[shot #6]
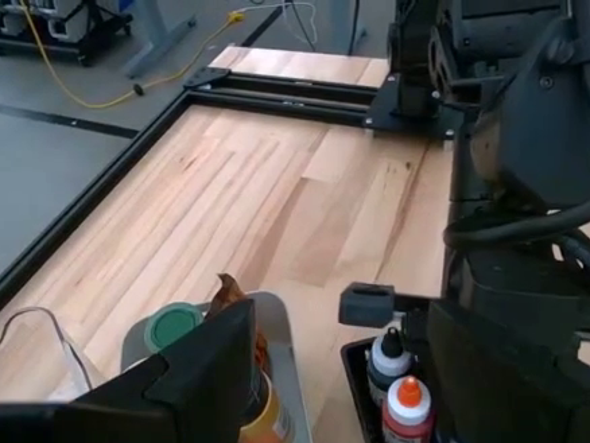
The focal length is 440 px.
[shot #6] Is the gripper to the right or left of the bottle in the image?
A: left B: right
A
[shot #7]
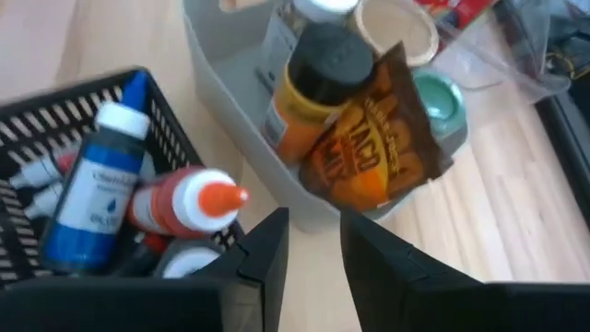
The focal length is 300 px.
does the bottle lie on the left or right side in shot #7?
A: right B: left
B
